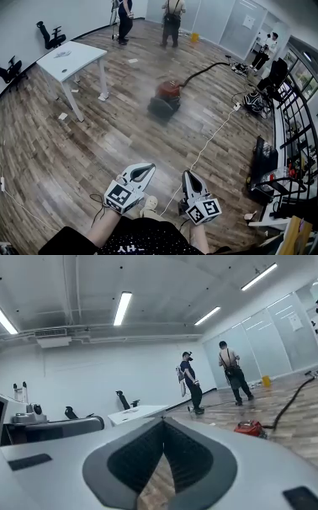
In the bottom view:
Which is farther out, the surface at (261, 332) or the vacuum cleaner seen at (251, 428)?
the surface at (261, 332)

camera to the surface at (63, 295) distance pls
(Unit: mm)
2303 millimetres

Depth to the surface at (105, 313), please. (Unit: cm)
375.3 centimetres

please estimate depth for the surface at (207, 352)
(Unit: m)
6.244 metres

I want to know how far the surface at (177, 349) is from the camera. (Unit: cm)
570.6 centimetres

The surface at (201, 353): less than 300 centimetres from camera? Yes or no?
no

